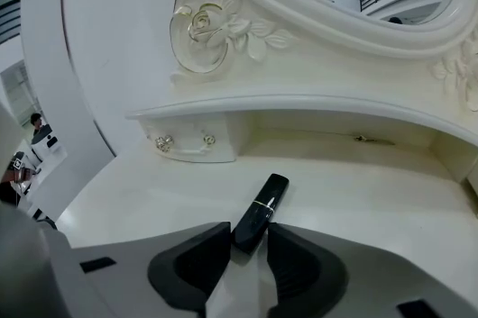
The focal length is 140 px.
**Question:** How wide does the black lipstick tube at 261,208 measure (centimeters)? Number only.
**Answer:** 2

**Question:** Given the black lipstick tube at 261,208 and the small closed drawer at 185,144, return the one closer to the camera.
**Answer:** black lipstick tube

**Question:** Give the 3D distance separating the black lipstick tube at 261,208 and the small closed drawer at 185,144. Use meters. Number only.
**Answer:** 0.13

